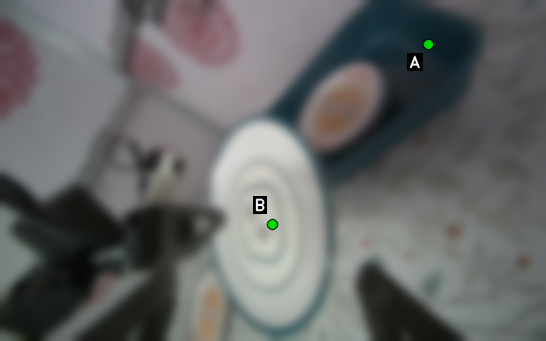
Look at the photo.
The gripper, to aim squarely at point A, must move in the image up.
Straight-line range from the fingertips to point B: 0.08 m.
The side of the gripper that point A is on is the right.
